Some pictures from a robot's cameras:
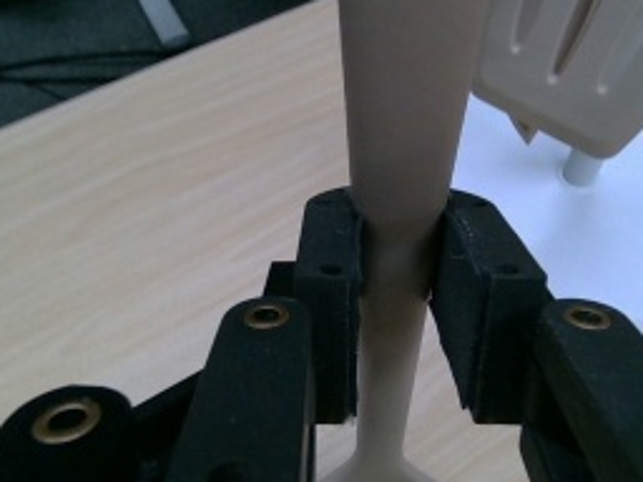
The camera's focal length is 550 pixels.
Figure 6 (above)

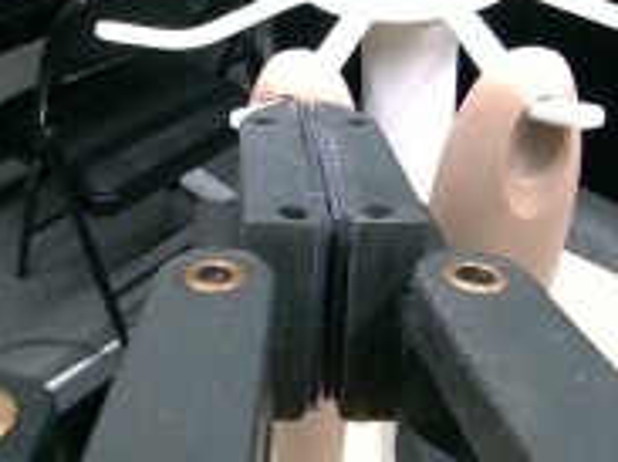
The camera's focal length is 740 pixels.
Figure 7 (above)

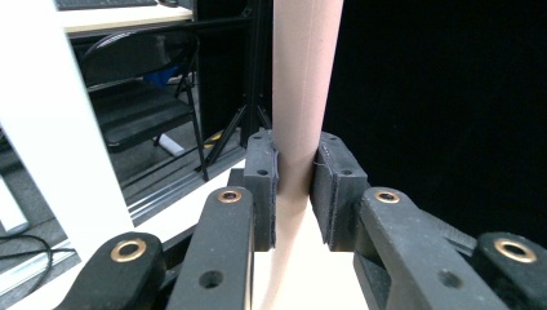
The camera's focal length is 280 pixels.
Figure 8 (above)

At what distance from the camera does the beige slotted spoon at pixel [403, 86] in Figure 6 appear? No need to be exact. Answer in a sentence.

From the look of it, the beige slotted spoon at pixel [403, 86] in Figure 6 is 8 cm from the camera.

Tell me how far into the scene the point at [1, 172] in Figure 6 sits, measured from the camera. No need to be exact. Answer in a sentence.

The camera's distance to the point at [1, 172] in Figure 6 comes out to 36 cm.

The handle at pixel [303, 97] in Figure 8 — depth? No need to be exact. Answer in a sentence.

The depth of the handle at pixel [303, 97] in Figure 8 is 8 cm.

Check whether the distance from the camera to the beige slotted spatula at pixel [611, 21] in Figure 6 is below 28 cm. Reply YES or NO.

YES

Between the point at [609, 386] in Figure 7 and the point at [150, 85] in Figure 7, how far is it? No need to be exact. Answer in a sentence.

The segment joining the point at [150, 85] in Figure 7 and the point at [609, 386] in Figure 7 has a length of 139 cm.

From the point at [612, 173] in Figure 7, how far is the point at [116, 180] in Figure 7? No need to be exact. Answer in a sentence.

The distance of the point at [612, 173] in Figure 7 from the point at [116, 180] in Figure 7 is about 100 cm.

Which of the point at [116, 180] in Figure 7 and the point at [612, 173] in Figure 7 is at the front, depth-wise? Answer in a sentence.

Looking at the point at [116, 180] in Figure 7 and the point at [612, 173] in Figure 7, what sits nearer the lens is the point at [116, 180] in Figure 7.

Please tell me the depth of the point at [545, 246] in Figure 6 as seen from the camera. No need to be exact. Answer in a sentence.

The point at [545, 246] in Figure 6 appears at a camera distance of 29 cm.

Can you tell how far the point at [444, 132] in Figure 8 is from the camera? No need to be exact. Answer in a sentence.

From the look of it, the point at [444, 132] in Figure 8 is 108 cm from the camera.

